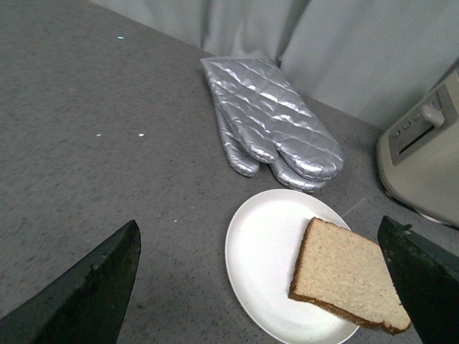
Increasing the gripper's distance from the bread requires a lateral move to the left.
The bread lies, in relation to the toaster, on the left side of it in the image.
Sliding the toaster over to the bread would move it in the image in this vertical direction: down.
